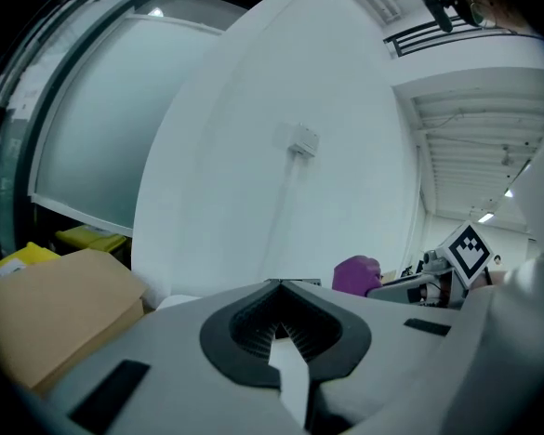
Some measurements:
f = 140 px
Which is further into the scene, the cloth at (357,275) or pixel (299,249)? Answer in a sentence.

Ranking the cloth at (357,275) and pixel (299,249) by depth, the farther comes out as pixel (299,249).

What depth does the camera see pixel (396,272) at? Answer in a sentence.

The camera is separated from pixel (396,272) by 113 centimetres.

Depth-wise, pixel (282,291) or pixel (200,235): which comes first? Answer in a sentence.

The nearer to the camera, of pixel (282,291) and pixel (200,235), is pixel (282,291).

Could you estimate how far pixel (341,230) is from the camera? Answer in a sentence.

Along the camera's viewing axis, pixel (341,230) is 56 centimetres out.

